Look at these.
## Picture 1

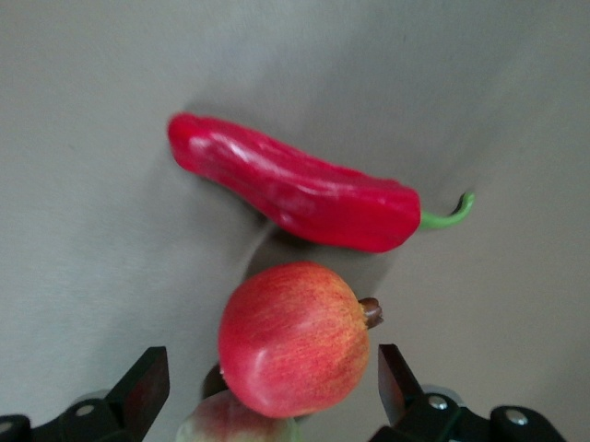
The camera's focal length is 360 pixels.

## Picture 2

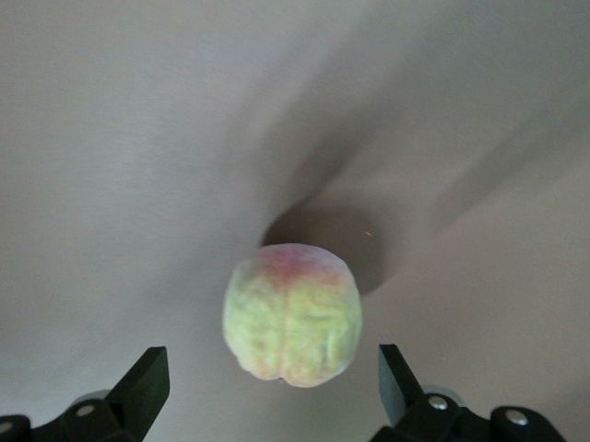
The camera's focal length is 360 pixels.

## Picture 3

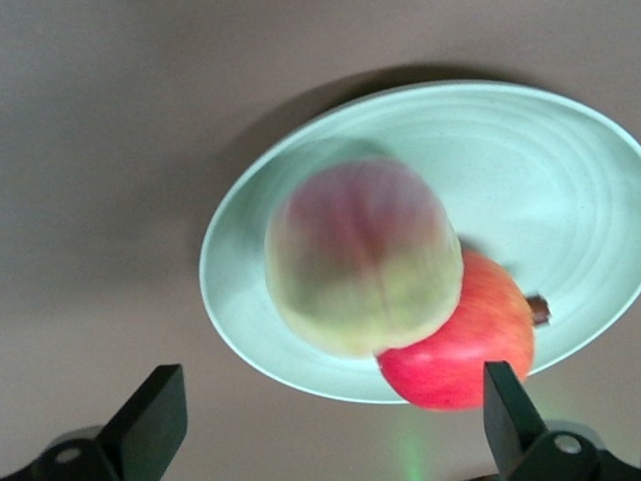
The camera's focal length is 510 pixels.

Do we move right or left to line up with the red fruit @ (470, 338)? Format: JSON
{"result": "right"}
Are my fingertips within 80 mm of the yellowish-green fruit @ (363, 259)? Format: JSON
{"result": true}
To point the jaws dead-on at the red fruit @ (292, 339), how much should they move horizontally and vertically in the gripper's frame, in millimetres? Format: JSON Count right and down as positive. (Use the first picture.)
{"right_mm": 9, "down_mm": -9}
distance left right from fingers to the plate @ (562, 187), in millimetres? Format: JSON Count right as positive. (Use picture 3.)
{"right_mm": 106}
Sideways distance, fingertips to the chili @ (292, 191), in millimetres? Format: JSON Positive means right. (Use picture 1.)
{"right_mm": 9}
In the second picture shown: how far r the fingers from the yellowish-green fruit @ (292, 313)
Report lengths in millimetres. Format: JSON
{"result_mm": 21}
